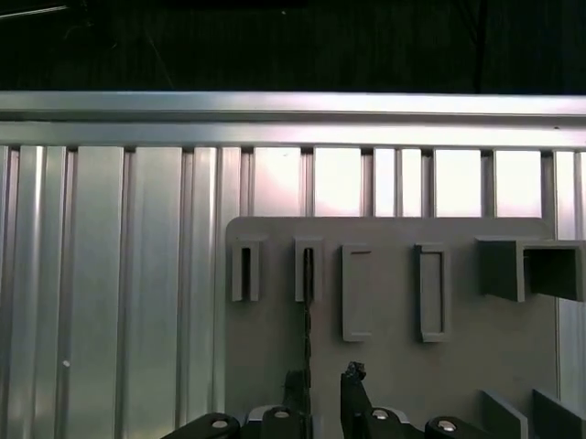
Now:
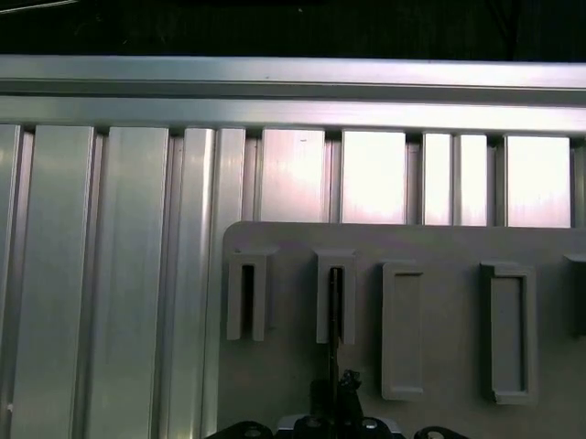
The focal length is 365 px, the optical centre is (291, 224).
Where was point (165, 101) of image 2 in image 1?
[178, 126]
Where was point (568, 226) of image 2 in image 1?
[479, 215]
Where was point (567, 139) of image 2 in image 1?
[479, 151]
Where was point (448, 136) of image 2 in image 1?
[392, 150]
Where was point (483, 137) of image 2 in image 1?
[418, 150]
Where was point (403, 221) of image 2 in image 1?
[360, 214]
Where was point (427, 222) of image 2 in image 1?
[377, 214]
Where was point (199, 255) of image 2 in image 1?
[208, 241]
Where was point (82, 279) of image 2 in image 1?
[119, 263]
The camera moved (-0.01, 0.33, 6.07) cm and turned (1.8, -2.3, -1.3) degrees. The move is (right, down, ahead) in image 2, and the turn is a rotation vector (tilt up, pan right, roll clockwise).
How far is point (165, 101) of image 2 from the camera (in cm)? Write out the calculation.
In image 1: (178, 126)
Lens distortion: small
With the camera's turn undone = (178, 126) rotated by (-1.8, 2.3, 1.3) degrees = (197, 137)
Parallax in y = 137 - 101 = 36 px
Pixels from centre = 137 - 224 = -87 px
Depth = (focal length * move down - pixels from centre * move ahead) / parallax = (365 * 0.33 - (-87) * 6.07) / 36 = (120.45 - (-528.09)) / 36 = 648.54 / 36 = 18.0 cm
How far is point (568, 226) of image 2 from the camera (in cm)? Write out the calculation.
In image 1: (479, 215)
Lens distortion: small
With the camera's turn undone = (479, 215) rotated by (-1.8, 2.3, 1.3) degrees = (498, 231)
Parallax in x = 498 - 568 = -70 px
Pixels from centre = 498 - 291 = 207 px
Depth = (focal length * move right - pixels from centre * move ahead) / parallax = (365 * (-0.01) - 207 * 6.07) / (-70) = (-3.65 - 1256.49) / (-70) = -1260.14 / (-70) = 18.0 cm
